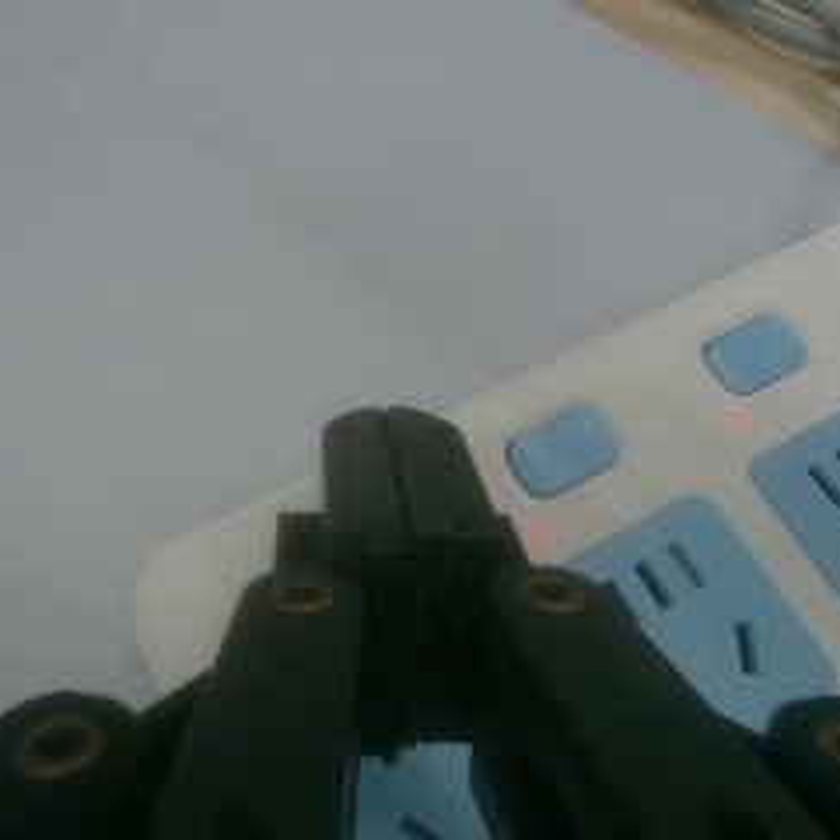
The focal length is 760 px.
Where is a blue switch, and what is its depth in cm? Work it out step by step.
Location: (757, 351)
Edge pixels: (741, 326), (769, 382)
Size in pixels = sqrt((769 - 741)**2 + (382 - 326)**2) = 63 px
Actual size ~ 1.1 cm
Depth = focal length * actual size / size in pixels = 760 * 1.1 / 63 = 13.3 cm
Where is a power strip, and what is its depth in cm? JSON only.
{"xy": [778, 463], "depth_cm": 12.7}
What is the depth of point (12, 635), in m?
0.145
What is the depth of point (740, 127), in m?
0.200
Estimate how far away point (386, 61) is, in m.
0.207
